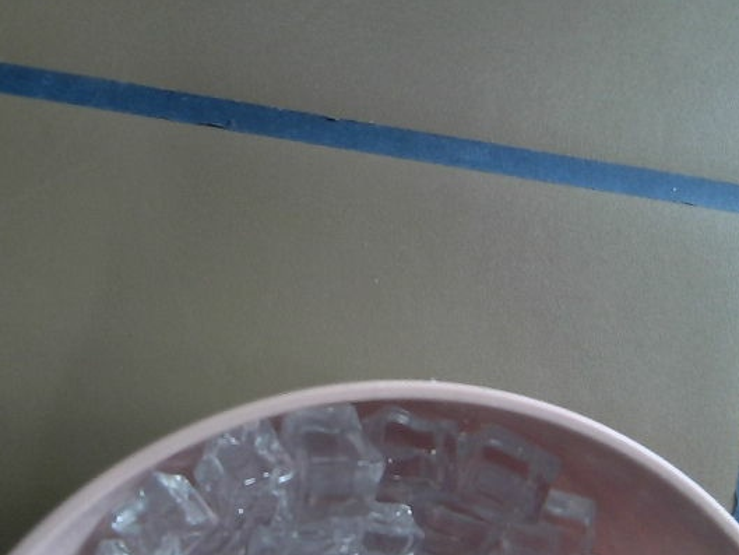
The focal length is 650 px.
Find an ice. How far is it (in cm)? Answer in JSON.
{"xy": [338, 463], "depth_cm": 17.3}
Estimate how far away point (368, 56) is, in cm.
22.3
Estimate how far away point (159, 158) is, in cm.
21.9
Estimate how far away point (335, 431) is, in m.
0.172
